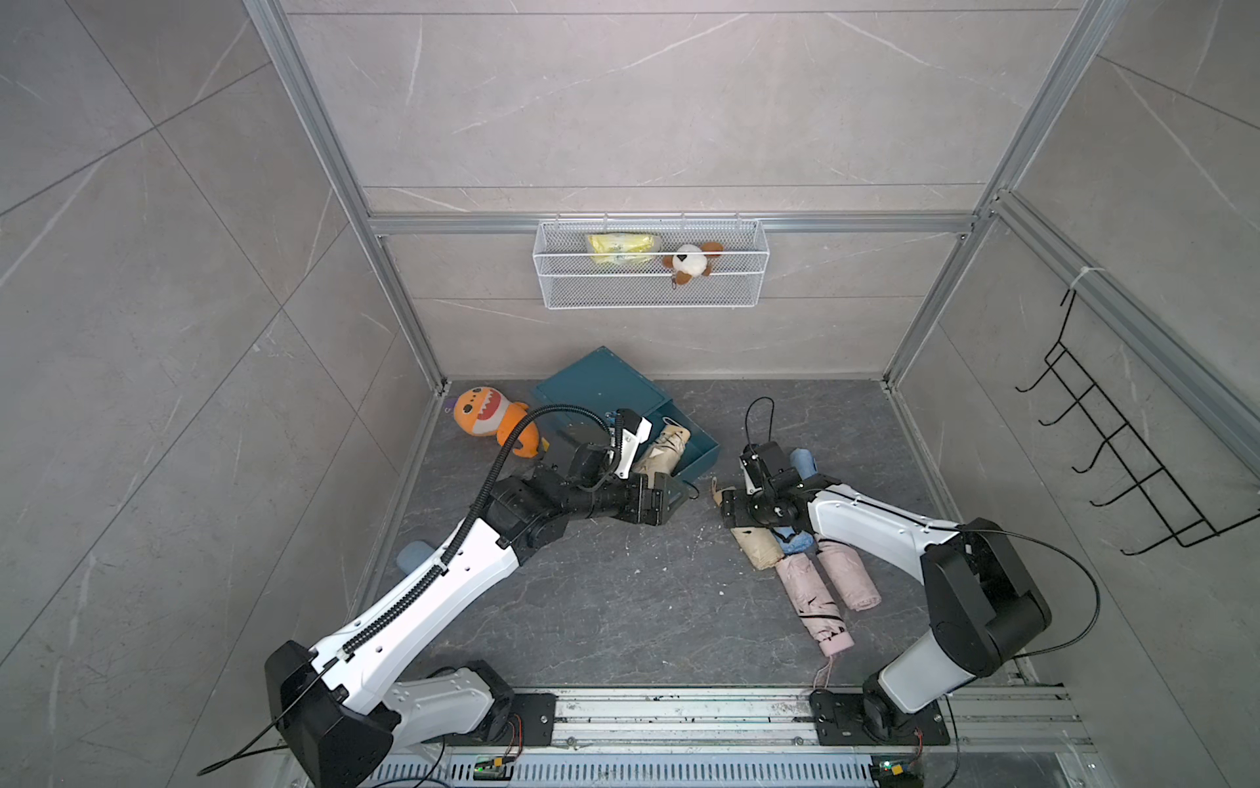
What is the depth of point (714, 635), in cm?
83.6
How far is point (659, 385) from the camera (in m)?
1.239
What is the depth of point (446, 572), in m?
0.453
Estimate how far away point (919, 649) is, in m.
0.562
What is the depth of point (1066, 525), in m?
0.778
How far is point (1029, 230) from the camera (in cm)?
80.8
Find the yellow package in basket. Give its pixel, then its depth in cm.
(604, 247), 85.4 cm
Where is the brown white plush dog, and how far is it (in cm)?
(690, 261), 87.0 cm
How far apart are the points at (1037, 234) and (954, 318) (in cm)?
30.2
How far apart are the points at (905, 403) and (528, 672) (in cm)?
109.0
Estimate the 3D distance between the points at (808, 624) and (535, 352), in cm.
84.6
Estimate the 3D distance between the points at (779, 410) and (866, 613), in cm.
49.7
